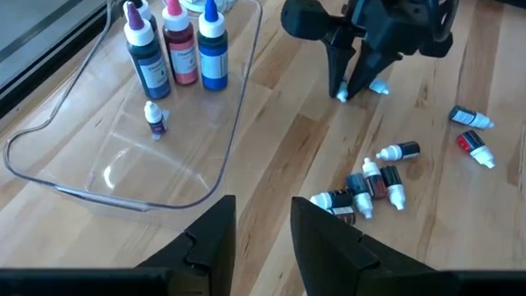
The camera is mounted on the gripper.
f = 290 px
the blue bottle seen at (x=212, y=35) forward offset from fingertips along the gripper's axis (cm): 24
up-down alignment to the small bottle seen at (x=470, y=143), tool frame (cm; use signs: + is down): +4
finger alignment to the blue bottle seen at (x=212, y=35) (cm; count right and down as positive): [-4, -7]
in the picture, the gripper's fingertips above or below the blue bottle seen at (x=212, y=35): below
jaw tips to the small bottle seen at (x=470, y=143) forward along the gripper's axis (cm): 24
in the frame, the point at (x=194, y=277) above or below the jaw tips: below
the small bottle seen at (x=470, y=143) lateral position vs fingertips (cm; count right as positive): +27
